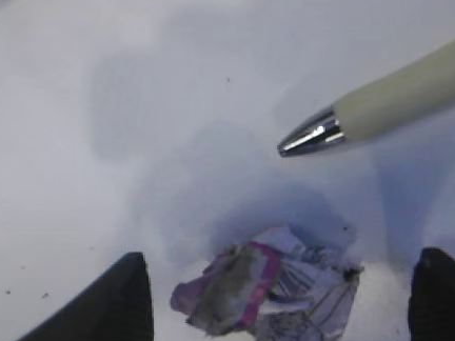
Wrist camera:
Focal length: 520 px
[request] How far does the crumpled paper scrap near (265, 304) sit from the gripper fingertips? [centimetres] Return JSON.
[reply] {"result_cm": 1.2}
